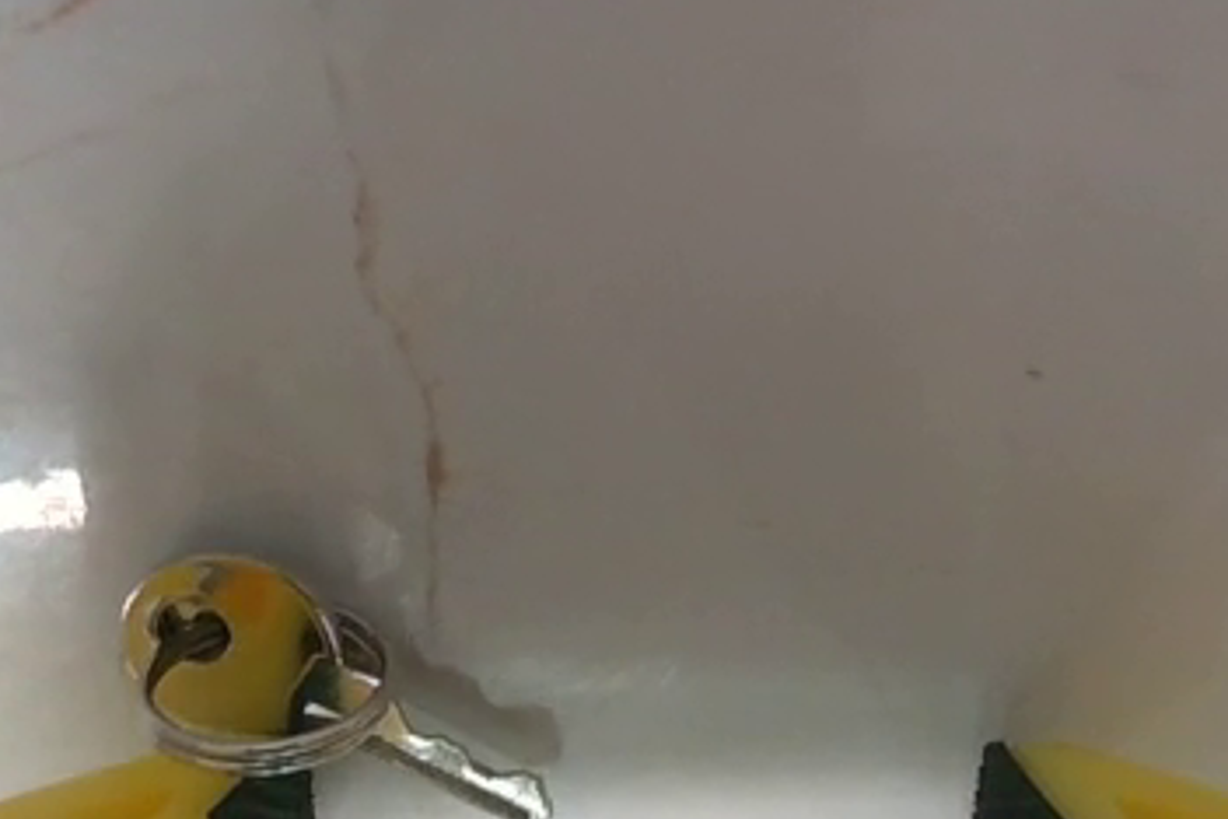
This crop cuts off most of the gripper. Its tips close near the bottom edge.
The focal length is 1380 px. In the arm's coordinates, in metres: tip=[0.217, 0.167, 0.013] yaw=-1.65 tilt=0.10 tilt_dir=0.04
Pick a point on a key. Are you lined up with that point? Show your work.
Key: pixel (404, 740)
Going straight down, the gripper lands at: (646, 784)
Offset right in the image ≈ -0.017 m
Offset up in the image ≈ 0.004 m
Image right, in the arm's axes = (cos(yaw), sin(yaw)) = (cos(-1.65), sin(-1.65)) = (-0.079, -0.997)
Image up, in the arm's axes = (-sin(yaw), cos(yaw)) = (0.997, -0.079)
Move = offset right · image right + offset up · image up = -0.017 · (-0.079, -0.997) + 0.004 · (0.997, -0.079) = (0.005, 0.017) m
Target = tip + move = (0.217, 0.167) + (0.005, 0.017) = (0.222, 0.184) m
Distance to move = √(0.005² + 0.017²) = 0.018 m
Lined up (within 0.02 m)? 0.018 < 0.02, so yes
